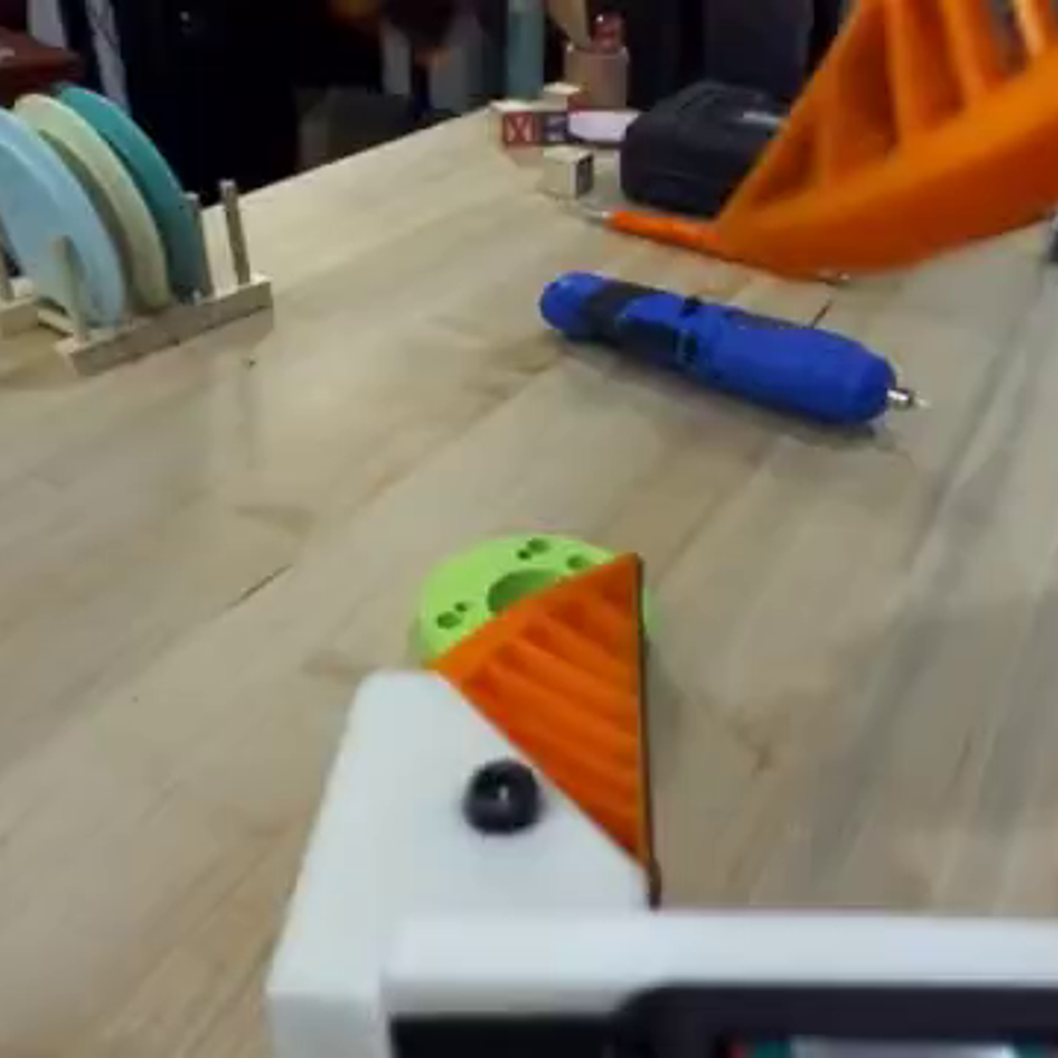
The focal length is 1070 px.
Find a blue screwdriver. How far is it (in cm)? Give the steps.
Pixel: (724, 339)
Edges: (714, 391), (738, 306)
Size in pixels = √((738 − 714)² + (391 − 306)²) = 88 px
True size ≈ 4.7 cm
Distance from the camera = focal length × true size / size in pixels = 1070 × 4.7 / 88 = 57.1 cm
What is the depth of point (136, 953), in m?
0.30
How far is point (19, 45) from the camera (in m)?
1.49
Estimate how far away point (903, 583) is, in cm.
47.0
